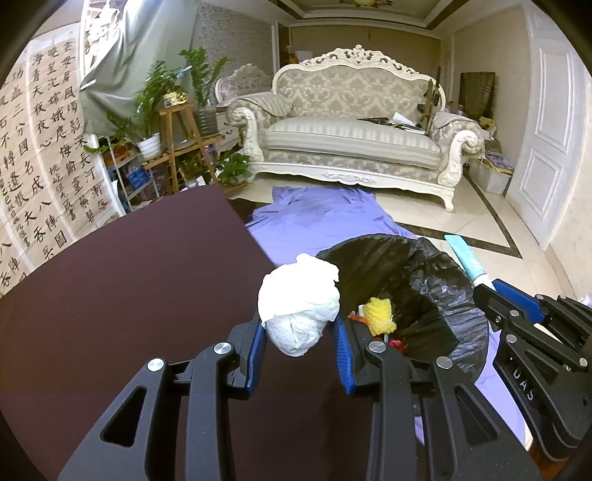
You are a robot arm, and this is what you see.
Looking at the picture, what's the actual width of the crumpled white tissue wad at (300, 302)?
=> approximately 3.6 centimetres
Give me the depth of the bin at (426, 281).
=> approximately 32.7 centimetres
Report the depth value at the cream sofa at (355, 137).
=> approximately 129.9 centimetres
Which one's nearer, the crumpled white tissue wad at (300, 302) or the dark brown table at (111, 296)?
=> the crumpled white tissue wad
